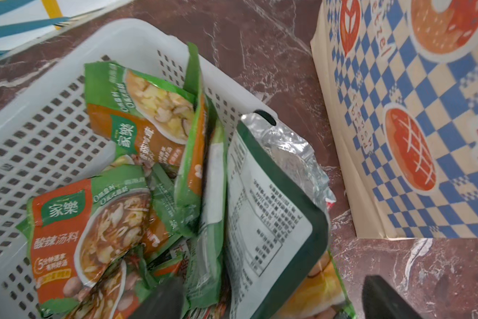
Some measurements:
[request] If someone blew on the red logo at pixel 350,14 from the side facing away from the middle of the photo, which way would it drift in the image, left or right?
A. right B. left
[reply] B
[request] In which direction, right or left, would the red logo travel across the frame if it were taken away from the middle?
A. right B. left
[reply] A
[request] Sliding the camera sideways to get the perforated basket at pixel 35,150 out of the shot quickest, which way should it move, right or left?
A. right B. left
[reply] A
